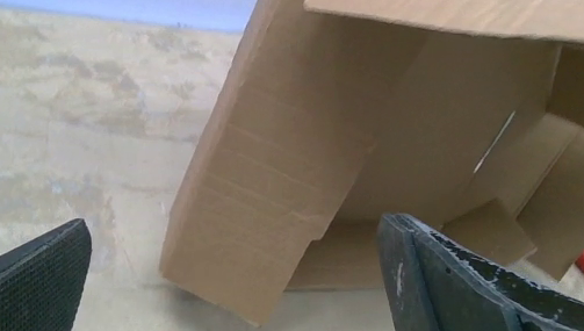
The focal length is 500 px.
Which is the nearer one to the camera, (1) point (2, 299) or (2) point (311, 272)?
(1) point (2, 299)

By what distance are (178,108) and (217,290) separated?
0.23 m

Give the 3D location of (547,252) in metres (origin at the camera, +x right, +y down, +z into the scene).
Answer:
(0.226, 0.077, 0.456)

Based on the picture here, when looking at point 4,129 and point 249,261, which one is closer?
point 249,261

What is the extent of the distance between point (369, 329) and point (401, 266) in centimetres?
23.2

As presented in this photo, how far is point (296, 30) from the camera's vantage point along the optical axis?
0.659 ft

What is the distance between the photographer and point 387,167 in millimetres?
354

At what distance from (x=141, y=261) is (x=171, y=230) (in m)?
0.07

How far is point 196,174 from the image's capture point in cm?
23.4

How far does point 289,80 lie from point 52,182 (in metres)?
0.20

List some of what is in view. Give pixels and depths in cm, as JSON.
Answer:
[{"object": "paper box", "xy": [280, 150], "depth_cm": 22.3}]

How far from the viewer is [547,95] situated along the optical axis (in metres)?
0.38

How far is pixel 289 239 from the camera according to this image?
24.1cm

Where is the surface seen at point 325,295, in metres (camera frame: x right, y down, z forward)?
(0.023, 0.090, 0.352)

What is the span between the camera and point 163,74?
1.523 feet

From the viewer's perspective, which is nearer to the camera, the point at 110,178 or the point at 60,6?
the point at 110,178

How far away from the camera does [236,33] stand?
585 millimetres

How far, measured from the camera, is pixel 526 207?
1.526 feet
